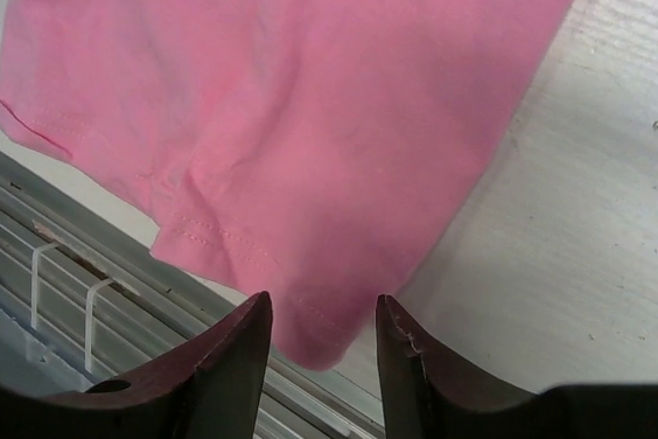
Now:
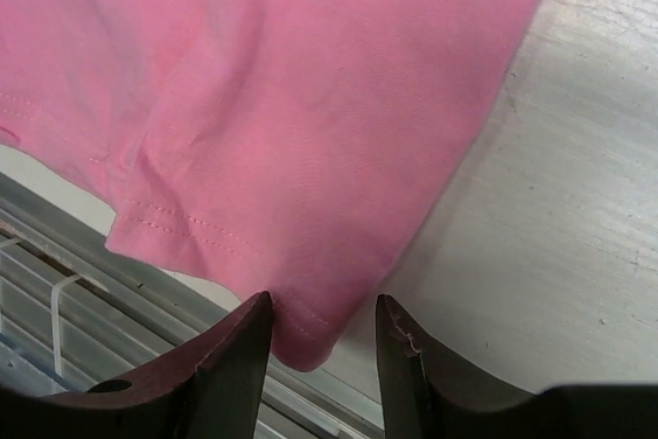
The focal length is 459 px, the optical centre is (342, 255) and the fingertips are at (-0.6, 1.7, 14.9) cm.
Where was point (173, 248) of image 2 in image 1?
[208, 258]
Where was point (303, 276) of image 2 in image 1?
[322, 286]
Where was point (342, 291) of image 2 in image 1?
[358, 300]
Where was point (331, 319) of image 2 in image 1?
[345, 325]
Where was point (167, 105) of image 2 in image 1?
[213, 133]
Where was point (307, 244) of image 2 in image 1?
[328, 259]
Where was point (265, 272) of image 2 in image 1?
[287, 283]
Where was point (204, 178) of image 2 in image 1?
[240, 197]
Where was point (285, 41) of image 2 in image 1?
[319, 82]
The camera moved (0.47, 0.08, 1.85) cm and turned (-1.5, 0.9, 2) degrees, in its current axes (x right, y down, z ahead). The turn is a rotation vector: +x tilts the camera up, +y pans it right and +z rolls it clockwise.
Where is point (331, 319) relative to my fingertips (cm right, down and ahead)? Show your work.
Same point in image 1: (345, 325)
Lens distortion: small
With the camera's turn undone = (345, 325) rotated by (1.5, -0.9, -2) degrees = (340, 313)
Disparity in x = 340 - 331 = 9 px, too small to triangulate
Depth: about 16.0 cm
Right of the camera = (x - centre x) * depth / focal length = (331 - 342) * 16.0 / 459 = -0.4 cm
Down from the camera = (y - centre y) * depth / focal length = (319 - 255) * 16.0 / 459 = 2.2 cm
Offset = (right, down, depth) - fingertips = (-0.4, 2.2, 16.0) - (-0.6, 1.7, 14.9) = (0.2, 0.5, 1.1) cm
Between the fingers? maybe
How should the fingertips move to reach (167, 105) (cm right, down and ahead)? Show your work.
Same point in image 1: (213, 133)
Lens distortion: small
With the camera's turn undone = (213, 133) rotated by (1.5, -0.9, -2) degrees = (200, 124)
Disparity in x = 200 - 167 = 33 px
Pixels from centre = 200 - 342 = -142 px
Depth = (focal length * move right - pixels from centre * move ahead) / disparity = (459 * 0.47 - (-142) * 1.85) / 33 = (215.73 - (-262.7)) / 33 = 478.43 / 33 = 14.5 cm
Right of the camera = (x - centre x) * depth / focal length = (167 - 342) * 14.5 / 459 = -5.5 cm
Down from the camera = (y - centre y) * depth / focal length = (105 - 255) * 14.5 / 459 = -4.7 cm
Offset = (right, down, depth) - fingertips = (-5.5, -4.7, 14.5) - (-0.6, 1.7, 14.9) = (-4.9, -6.4, -0.4) cm
Between the fingers? no
